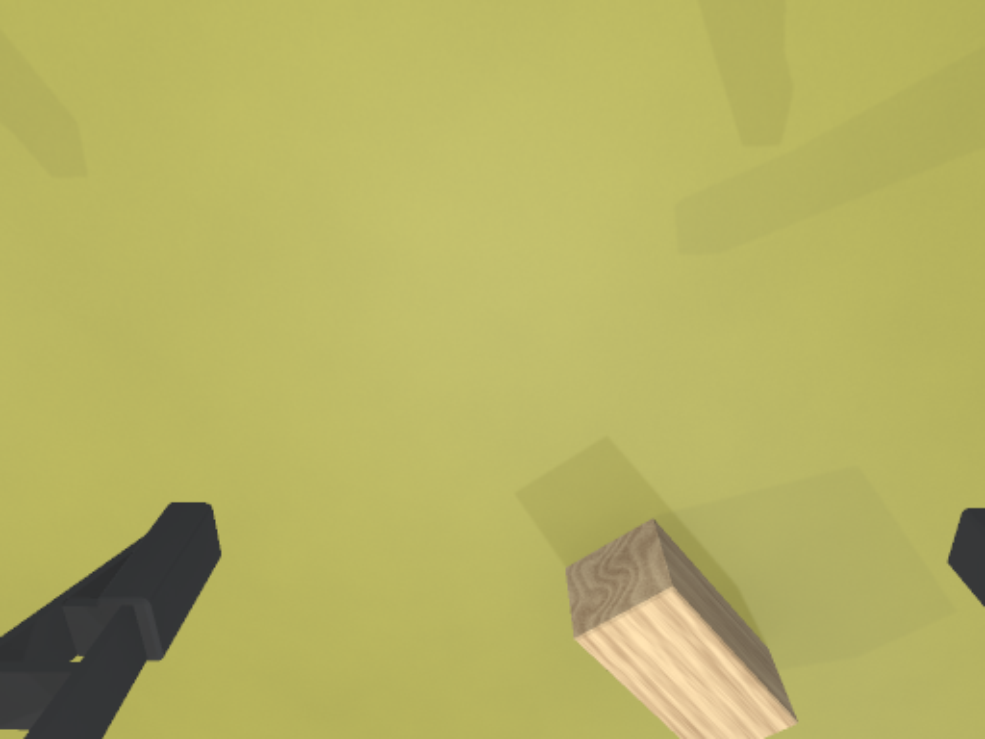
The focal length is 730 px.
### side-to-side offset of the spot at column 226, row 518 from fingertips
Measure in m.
Left 0.074 m

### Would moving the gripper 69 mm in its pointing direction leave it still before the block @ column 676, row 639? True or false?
False

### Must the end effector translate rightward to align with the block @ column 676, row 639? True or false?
True

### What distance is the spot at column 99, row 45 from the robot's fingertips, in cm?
10.8 cm

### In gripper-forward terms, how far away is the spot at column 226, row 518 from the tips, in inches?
1.8 in

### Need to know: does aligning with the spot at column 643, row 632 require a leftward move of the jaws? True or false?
False

